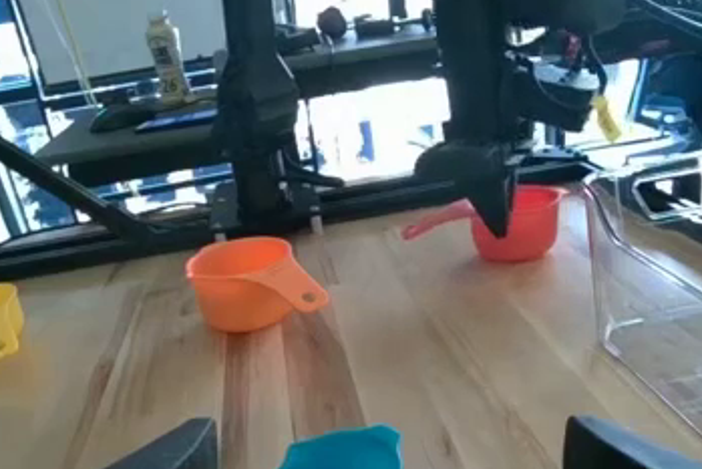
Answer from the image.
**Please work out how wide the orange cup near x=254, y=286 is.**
around 8.3 centimeters

